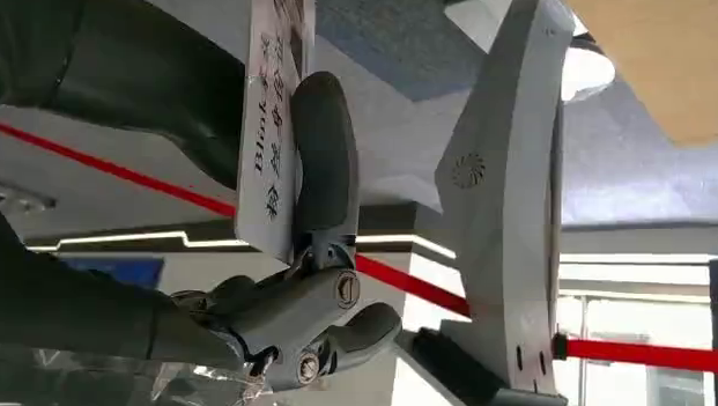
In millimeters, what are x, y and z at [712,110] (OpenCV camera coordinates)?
(267, -71, 403)

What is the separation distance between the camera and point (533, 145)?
1.277 metres

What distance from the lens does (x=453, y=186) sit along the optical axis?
1.263 metres

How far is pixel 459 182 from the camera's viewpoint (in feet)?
4.118

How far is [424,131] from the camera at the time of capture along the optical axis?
7.600 feet

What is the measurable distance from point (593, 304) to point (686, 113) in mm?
3640

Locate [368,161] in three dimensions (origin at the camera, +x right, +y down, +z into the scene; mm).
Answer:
(45, -237, 2849)

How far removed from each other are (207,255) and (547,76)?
3820 mm

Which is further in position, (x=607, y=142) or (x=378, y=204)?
(x=378, y=204)

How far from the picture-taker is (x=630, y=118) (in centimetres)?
198.4

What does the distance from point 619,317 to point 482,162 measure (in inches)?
113.25

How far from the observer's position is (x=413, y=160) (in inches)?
105.76

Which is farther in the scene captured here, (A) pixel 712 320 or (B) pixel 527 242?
(A) pixel 712 320

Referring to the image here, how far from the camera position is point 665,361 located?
1243 millimetres

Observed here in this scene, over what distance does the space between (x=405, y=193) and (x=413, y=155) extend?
729 millimetres

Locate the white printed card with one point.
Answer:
[273, 83]

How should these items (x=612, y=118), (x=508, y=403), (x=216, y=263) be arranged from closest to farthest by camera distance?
(x=508, y=403) < (x=612, y=118) < (x=216, y=263)

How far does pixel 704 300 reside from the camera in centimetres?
327.4
